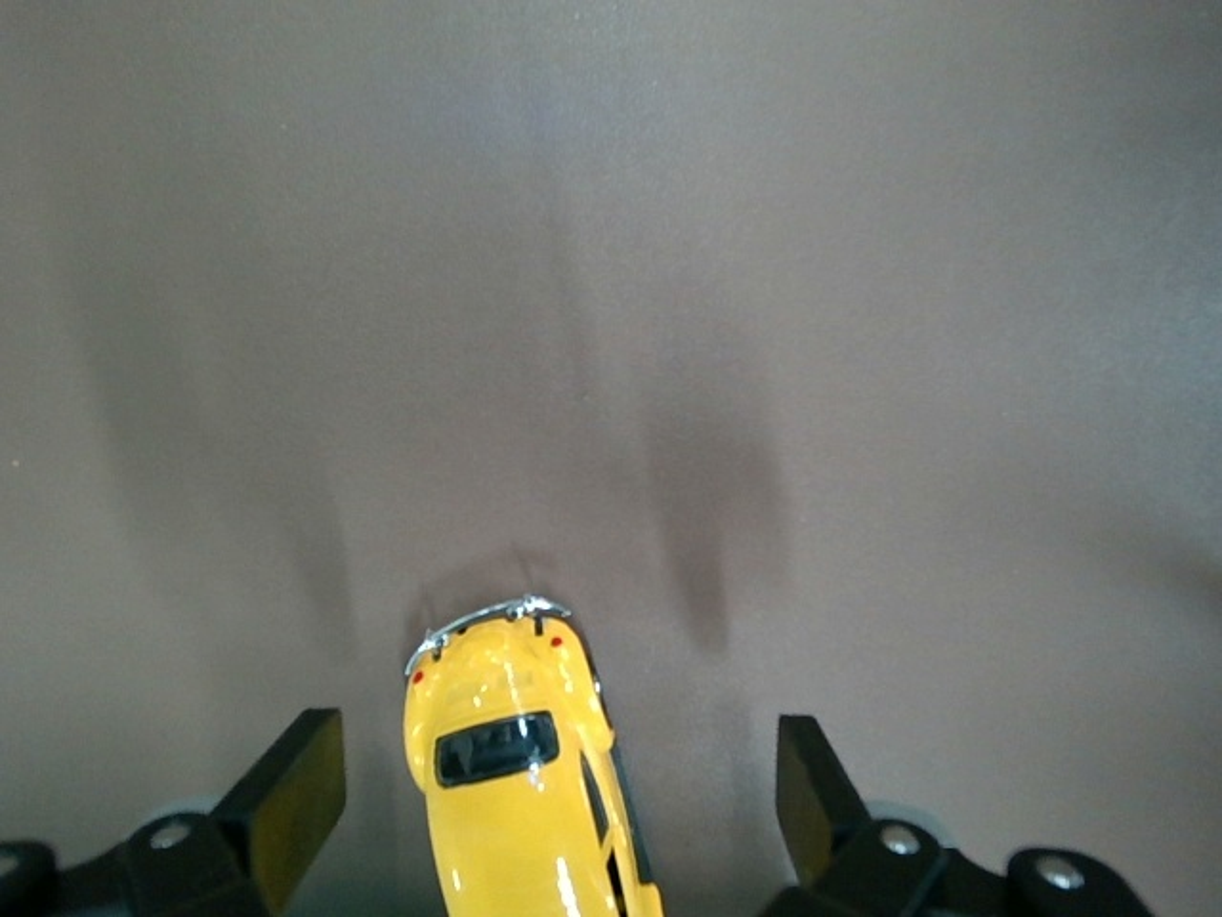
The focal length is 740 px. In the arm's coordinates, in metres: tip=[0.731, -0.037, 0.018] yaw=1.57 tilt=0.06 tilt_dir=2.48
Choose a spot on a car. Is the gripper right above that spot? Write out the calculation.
Car: at (512, 763)
Where the gripper would land: (567, 730)
Gap right in the picture ≈ -0.011 m
Gap up in the picture ≈ -0.001 m
Picture right, in the arm's axes = (cos(yaw), sin(yaw)) = (cos(1.57), sin(1.57)) = (0.001, 1.000)
Picture up, in the arm's axes = (-sin(yaw), cos(yaw)) = (-1.000, 0.001)
Move = gap right × picture right + gap up × picture up = -0.011 × (0.001, 1.000) + (-0.001) × (-1.000, 0.001) = (0.001, -0.011) m
Goal = tip + move = (0.731, -0.037) + (0.001, -0.011) = (0.732, -0.048) m
Distance to move = √(0.001² + (-0.011)²) = 0.011 m
Lined up (within 0.02 m)? 0.011 < 0.02, so yes
